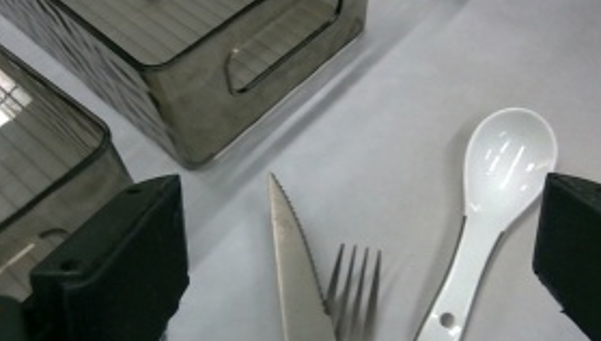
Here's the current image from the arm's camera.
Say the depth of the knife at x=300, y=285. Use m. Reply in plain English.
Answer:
In this image, the depth of the knife at x=300, y=285 is roughly 0.199 metres.
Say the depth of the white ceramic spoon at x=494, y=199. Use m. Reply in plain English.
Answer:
In this image, the depth of the white ceramic spoon at x=494, y=199 is roughly 0.227 metres.
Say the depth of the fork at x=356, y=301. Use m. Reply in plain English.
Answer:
In this image, the depth of the fork at x=356, y=301 is roughly 0.211 metres.
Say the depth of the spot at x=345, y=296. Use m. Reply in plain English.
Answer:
In this image, the depth of the spot at x=345, y=296 is roughly 0.212 metres.
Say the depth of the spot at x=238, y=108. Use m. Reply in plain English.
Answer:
In this image, the depth of the spot at x=238, y=108 is roughly 0.241 metres.
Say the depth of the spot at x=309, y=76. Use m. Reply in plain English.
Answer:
In this image, the depth of the spot at x=309, y=76 is roughly 0.282 metres.
